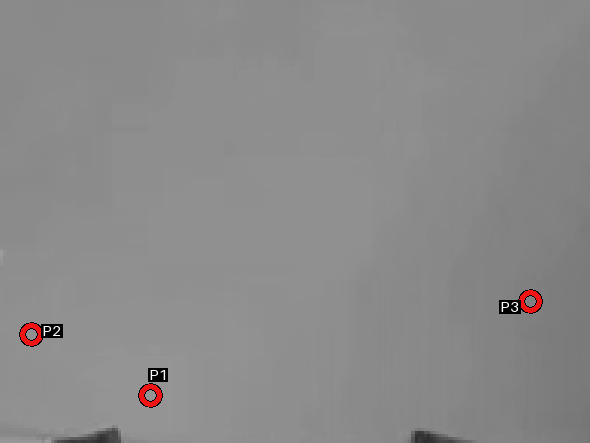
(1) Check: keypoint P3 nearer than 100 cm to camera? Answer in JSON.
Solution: {"result": true}
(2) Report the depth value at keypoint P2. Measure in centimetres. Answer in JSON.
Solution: {"result_cm": 70.0}
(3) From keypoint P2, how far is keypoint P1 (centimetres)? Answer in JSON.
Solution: {"result_cm": 12.5}
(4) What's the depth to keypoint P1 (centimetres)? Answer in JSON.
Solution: {"result_cm": 70.3}
